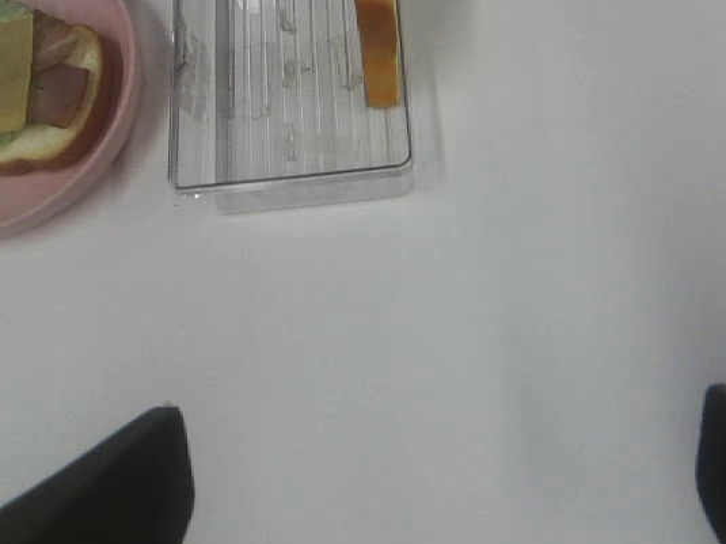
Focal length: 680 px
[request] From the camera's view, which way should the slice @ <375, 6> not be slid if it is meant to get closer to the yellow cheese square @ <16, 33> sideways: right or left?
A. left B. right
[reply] B
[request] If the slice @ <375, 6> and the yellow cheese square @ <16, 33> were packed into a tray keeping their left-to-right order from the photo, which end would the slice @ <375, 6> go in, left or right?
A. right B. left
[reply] A
